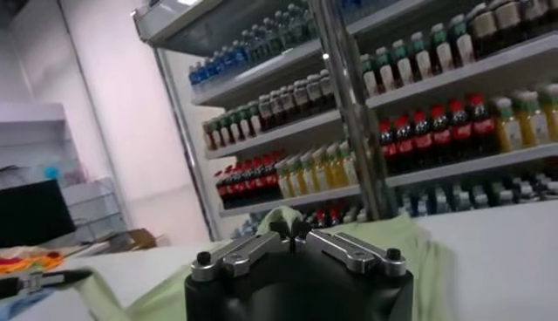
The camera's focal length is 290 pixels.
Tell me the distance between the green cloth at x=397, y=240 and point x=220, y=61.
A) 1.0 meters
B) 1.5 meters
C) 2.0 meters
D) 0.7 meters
B
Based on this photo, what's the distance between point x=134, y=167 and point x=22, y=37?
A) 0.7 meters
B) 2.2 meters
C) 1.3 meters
B
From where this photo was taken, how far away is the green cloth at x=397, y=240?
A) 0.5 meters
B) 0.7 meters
A
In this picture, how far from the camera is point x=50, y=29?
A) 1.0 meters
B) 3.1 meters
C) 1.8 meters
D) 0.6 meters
B
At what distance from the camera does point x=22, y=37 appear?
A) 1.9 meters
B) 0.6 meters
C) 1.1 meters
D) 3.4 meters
D
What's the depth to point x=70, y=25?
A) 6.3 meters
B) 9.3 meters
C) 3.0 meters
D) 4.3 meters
C
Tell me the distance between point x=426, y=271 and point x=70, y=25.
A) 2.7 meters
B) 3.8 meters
B
